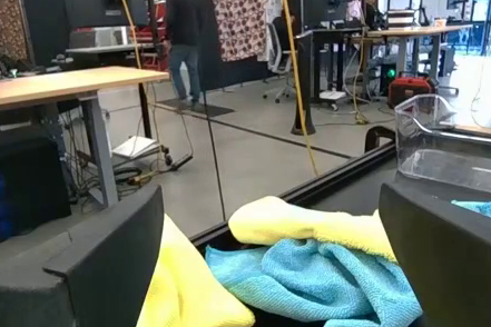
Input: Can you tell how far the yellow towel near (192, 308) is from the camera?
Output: The yellow towel near (192, 308) sits about 284 mm away.
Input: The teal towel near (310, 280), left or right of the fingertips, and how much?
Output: That's 51 mm to the right.
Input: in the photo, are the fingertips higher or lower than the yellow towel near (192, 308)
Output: In the photo, the fingertips appear higher than the yellow towel near (192, 308).
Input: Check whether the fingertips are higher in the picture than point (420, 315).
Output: Yes.
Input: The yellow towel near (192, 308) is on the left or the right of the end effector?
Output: Should be left.
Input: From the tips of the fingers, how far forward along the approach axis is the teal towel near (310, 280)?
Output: 151 mm more.
